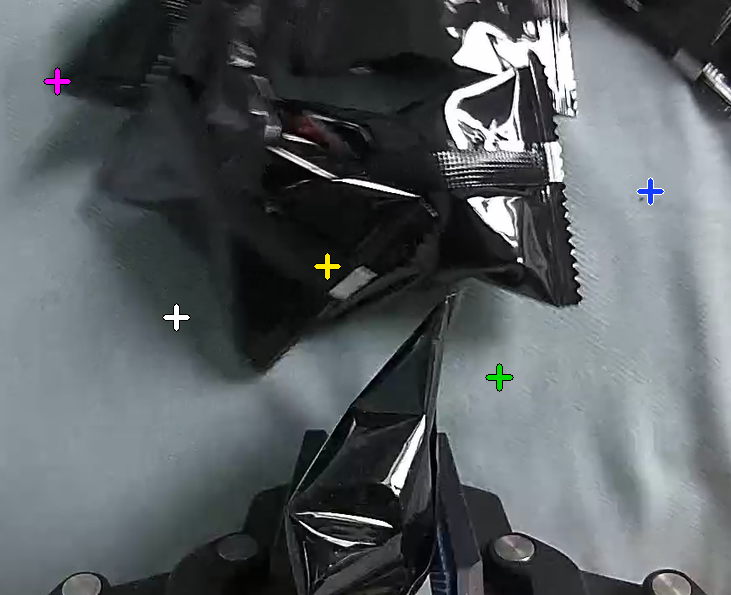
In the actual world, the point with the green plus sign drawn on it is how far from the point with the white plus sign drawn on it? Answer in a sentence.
The Euclidean distance from the point with the green plus sign drawn on it to the point with the white plus sign drawn on it measures 0.088 m.
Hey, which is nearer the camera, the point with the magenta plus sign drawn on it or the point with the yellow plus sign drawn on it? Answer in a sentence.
In this photo, of the point with the magenta plus sign drawn on it and the point with the yellow plus sign drawn on it, the one closer to the camera is the point with the yellow plus sign drawn on it.
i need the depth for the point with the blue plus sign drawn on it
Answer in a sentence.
Relative to the camera, the point with the blue plus sign drawn on it sits at a depth of 0.128 m.
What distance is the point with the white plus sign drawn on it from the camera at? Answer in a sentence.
The distance from the camera to the point with the white plus sign drawn on it is 0.134 m.
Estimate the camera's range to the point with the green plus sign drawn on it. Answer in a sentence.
From where the picture was taken, the point with the green plus sign drawn on it is about 0.133 m away.
